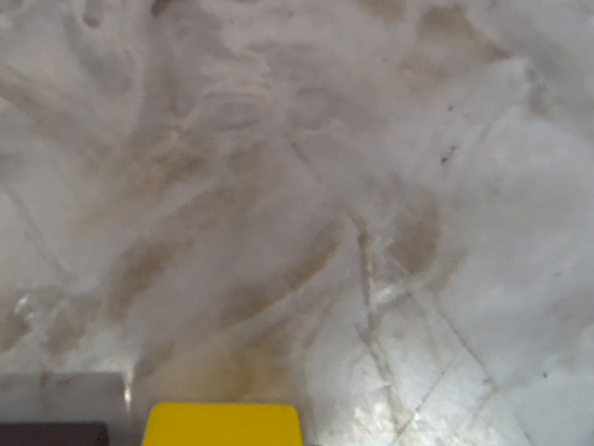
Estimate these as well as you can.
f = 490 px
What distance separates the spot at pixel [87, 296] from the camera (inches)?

Roughly 3.6 in from the viewpoint.

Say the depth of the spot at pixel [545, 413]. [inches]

Depth: 4.2 in.

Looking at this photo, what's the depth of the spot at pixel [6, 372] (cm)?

The spot at pixel [6, 372] sits about 9.3 cm away.

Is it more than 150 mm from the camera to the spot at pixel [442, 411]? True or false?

false

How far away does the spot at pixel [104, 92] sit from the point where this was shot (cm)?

8.0 cm or so.

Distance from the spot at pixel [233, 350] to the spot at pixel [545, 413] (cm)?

approx 6.2 cm

